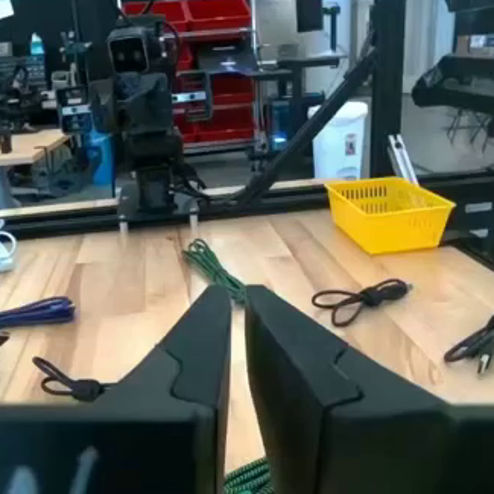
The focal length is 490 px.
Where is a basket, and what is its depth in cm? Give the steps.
Position in the image: (380, 227)
Edge pixels: (333, 220), (450, 210)
Size in pixels = sqrt((450 - 333)**2 + (220 - 210)**2) = 117 px
Real size ~ 15.0 cm
Distance = focal length * real size / size in pixels = 490 * 15.0 / 117 = 62.8 cm
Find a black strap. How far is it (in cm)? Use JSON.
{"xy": [391, 289], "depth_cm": 49.1}
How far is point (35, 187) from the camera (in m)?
2.510
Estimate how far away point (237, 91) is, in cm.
375.7
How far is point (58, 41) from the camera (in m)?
4.404
